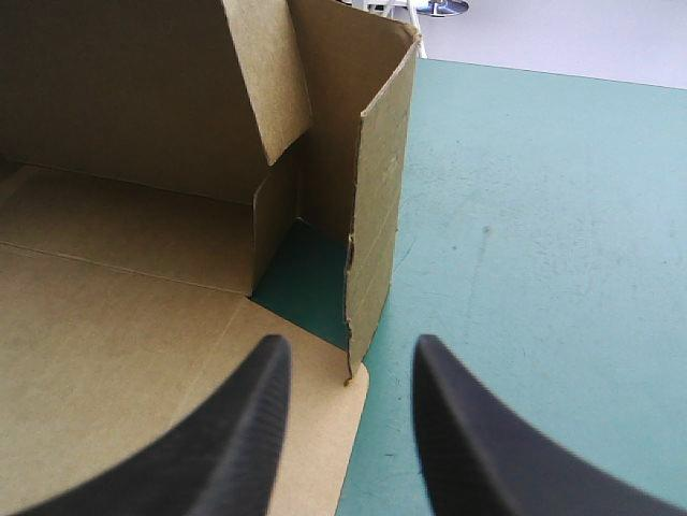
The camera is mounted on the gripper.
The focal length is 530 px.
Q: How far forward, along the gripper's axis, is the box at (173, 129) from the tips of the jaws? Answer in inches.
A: about 10.6 in
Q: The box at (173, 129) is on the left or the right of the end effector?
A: left
